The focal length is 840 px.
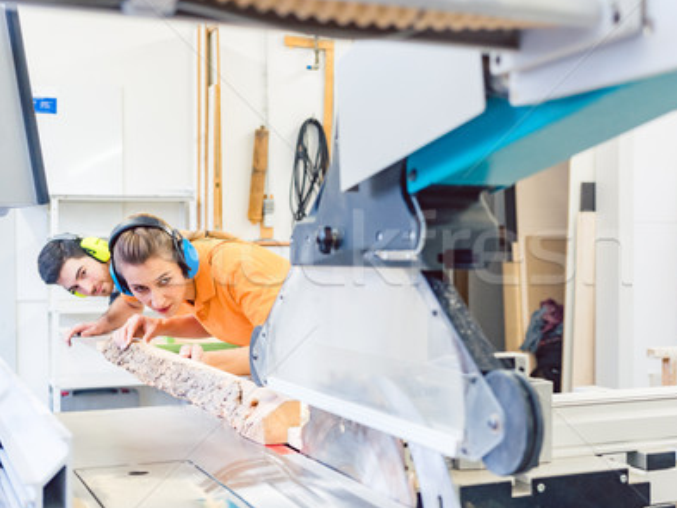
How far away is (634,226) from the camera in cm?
467

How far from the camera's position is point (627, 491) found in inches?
47.9

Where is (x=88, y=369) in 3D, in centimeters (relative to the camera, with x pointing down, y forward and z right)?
(63, 469, -135)

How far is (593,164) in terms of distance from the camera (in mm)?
4791

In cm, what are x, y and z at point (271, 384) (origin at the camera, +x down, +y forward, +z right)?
(20, 132, -10)

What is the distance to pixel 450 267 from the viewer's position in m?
0.96

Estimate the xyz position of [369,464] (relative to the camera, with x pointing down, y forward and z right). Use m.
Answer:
(0.31, 1.25, 0.05)

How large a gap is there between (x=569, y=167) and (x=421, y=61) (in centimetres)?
423

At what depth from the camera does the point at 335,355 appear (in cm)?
113

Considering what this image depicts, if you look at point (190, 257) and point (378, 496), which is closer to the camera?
point (378, 496)

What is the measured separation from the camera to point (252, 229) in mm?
5322

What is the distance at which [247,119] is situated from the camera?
531cm

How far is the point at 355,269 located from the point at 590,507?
0.48 metres

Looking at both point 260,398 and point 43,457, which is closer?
point 43,457

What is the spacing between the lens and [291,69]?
5.32m

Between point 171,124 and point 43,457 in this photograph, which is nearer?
point 43,457

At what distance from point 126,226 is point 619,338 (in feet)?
9.79

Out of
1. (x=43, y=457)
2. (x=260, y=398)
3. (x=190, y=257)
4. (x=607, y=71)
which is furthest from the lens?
(x=190, y=257)

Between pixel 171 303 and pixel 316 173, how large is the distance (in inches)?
108

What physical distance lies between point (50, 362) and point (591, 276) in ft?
10.1

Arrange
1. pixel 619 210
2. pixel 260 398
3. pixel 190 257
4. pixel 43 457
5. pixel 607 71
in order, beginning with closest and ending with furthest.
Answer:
pixel 607 71, pixel 43 457, pixel 260 398, pixel 190 257, pixel 619 210

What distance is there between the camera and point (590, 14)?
0.66 metres

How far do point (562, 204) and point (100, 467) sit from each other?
4.26m
